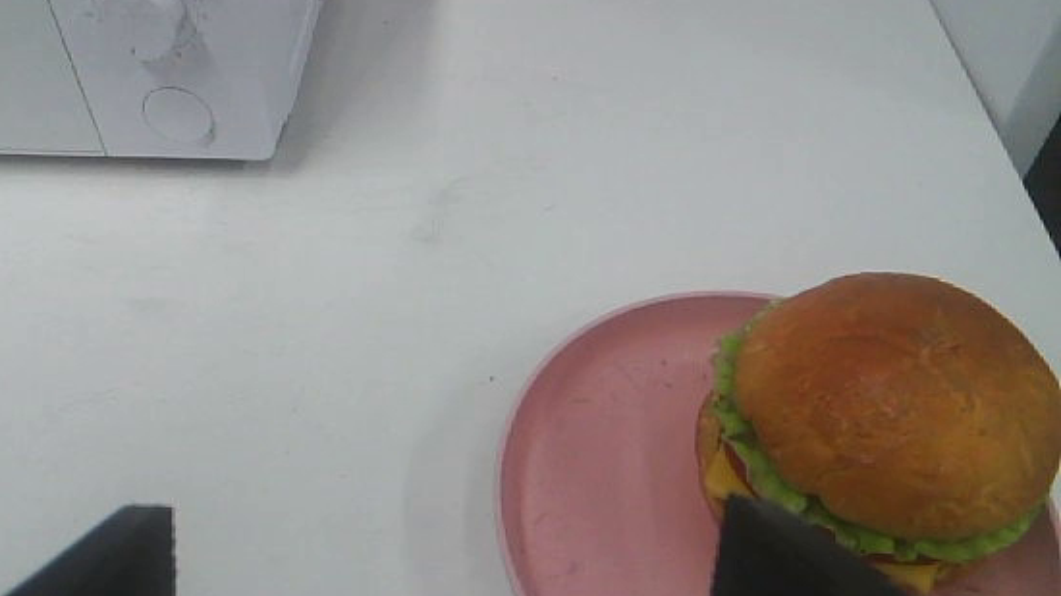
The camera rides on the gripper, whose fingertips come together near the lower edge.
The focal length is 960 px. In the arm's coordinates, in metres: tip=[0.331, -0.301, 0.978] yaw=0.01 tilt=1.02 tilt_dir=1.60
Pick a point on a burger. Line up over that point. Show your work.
Burger: pixel (888, 419)
Spot straight below the gripper: below the picture
Offset right in the picture ≈ 0.142 m
Offset up in the picture ≈ 0.115 m
Picture right, in the arm's axes = (cos(yaw), sin(yaw)) = (cos(0.01), sin(0.01)) = (1.000, 0.010)
Picture up, in the arm's axes = (-sin(yaw), cos(yaw)) = (-0.010, 1.000)
Move = offset right × picture right + offset up × picture up = 0.142 × (1.000, 0.010) + 0.115 × (-0.010, 1.000) = (0.141, 0.116) m
Goal = tip + move = (0.331, -0.301) + (0.141, 0.116) = (0.472, -0.185) m
Length of the move = √(0.141² + 0.116²) = 0.183 m
Lined up to begin with (within 0.02 m)? 0.183 ≥ 0.02, so no
